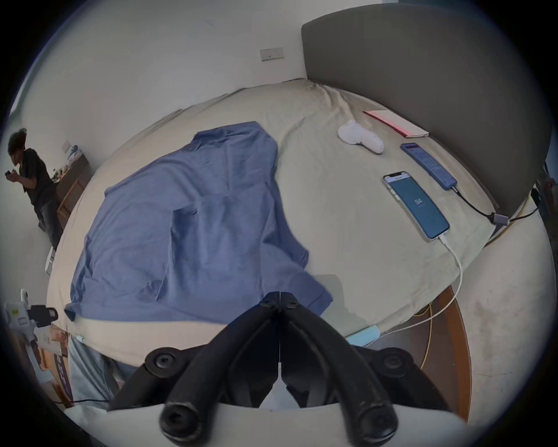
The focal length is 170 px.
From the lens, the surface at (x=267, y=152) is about 34.5 cm away.
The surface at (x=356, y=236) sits 21.2 cm from the camera.
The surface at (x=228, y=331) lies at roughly 6.2 cm from the camera.
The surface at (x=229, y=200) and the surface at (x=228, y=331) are 22.6 cm apart.
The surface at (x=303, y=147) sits 35.4 cm from the camera.
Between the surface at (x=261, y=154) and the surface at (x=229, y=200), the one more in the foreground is the surface at (x=229, y=200).
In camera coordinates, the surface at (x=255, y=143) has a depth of 37.5 cm.
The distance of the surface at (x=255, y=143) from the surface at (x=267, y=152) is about 6.0 cm.
